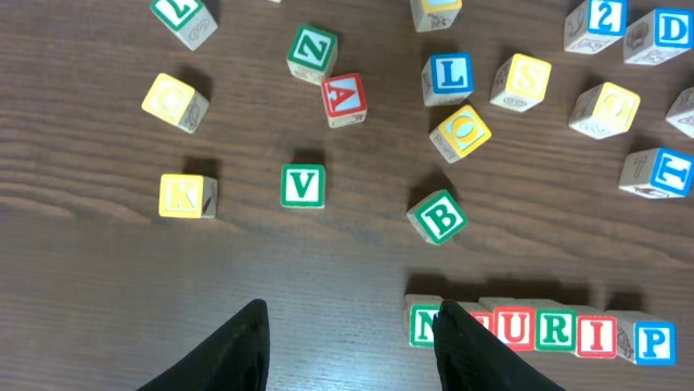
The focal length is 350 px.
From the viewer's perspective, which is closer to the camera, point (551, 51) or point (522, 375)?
point (522, 375)

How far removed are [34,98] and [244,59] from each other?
0.170m

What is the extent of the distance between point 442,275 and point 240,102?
0.699 feet

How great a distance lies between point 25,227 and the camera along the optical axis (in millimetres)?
273

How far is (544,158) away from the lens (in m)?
0.288

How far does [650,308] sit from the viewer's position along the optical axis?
28.4 centimetres

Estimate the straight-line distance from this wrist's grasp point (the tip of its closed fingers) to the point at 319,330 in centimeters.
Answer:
19.5

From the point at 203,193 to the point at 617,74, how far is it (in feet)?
1.140

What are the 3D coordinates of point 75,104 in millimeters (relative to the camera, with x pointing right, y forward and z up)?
(-220, 279, 73)

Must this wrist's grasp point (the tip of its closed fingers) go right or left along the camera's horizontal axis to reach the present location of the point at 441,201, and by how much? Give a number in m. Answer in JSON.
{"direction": "right", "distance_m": 0.067}

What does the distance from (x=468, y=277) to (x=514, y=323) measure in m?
0.046

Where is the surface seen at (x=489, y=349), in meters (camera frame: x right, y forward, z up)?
(0.027, 0.066, -0.029)

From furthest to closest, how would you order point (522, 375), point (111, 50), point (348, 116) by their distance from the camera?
point (111, 50) → point (348, 116) → point (522, 375)

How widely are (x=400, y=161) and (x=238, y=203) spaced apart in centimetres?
13.4

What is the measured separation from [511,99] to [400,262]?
152 mm

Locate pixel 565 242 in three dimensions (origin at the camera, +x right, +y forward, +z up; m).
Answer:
(0.176, 0.284, -0.038)

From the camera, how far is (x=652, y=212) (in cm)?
28.7

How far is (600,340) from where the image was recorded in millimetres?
251

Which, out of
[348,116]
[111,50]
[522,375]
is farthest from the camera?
[111,50]

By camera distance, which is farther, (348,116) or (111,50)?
(111,50)

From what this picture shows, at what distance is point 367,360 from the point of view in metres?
0.275

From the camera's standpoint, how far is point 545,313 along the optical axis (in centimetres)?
25.1

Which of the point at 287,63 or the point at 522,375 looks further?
the point at 287,63

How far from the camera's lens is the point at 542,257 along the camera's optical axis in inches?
11.15

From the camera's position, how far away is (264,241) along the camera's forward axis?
27.8 cm

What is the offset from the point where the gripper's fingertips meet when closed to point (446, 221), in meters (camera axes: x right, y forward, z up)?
(0.070, 0.157, 0.016)

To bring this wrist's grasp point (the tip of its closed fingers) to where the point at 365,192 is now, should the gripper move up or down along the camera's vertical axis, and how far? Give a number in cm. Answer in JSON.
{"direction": "up", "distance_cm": 3.6}
